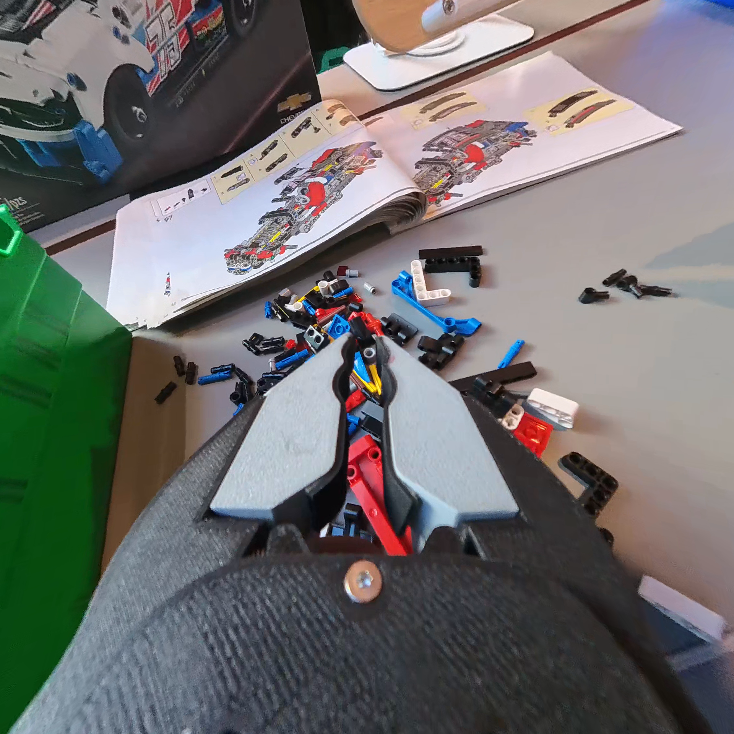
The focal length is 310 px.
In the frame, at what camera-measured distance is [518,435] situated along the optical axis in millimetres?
165

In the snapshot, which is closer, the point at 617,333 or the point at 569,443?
the point at 569,443

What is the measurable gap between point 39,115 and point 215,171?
0.496 ft

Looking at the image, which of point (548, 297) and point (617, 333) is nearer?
point (617, 333)

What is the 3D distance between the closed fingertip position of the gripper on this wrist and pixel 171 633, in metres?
0.124

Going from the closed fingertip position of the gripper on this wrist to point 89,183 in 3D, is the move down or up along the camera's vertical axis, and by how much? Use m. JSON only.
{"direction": "up", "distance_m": 0.187}

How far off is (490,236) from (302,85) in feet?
0.976

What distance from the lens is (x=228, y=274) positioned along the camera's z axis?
0.243 m

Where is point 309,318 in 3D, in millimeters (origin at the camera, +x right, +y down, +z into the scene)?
(-43, -36, 227)

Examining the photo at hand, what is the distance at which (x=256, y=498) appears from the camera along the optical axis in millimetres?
66

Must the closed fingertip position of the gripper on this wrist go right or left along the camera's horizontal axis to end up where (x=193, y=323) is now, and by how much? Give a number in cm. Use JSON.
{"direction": "left", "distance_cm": 13.9}

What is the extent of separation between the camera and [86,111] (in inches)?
11.79

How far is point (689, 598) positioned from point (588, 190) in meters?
0.277

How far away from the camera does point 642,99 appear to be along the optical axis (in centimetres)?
30.1

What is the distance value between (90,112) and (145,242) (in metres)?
0.138

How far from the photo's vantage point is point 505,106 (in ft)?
1.075

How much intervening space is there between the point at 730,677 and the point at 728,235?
25.5 centimetres

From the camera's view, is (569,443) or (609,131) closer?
(569,443)

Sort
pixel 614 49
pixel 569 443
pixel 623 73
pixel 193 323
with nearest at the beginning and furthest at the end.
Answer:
pixel 569 443 → pixel 193 323 → pixel 623 73 → pixel 614 49

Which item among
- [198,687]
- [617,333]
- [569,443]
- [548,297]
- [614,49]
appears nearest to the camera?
[198,687]

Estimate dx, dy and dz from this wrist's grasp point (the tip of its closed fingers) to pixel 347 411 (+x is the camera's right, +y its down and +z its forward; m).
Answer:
(-0.012, 0.043, 0.038)

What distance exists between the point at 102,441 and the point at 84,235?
0.899ft

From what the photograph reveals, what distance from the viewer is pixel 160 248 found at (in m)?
0.291

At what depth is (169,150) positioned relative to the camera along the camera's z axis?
13.64 inches

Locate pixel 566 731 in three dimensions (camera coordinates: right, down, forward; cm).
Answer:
(2.4, 4.4, 3.7)

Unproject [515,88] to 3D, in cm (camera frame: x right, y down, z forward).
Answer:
(16.4, -30.9, 34.1)

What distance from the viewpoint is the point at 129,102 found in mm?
307
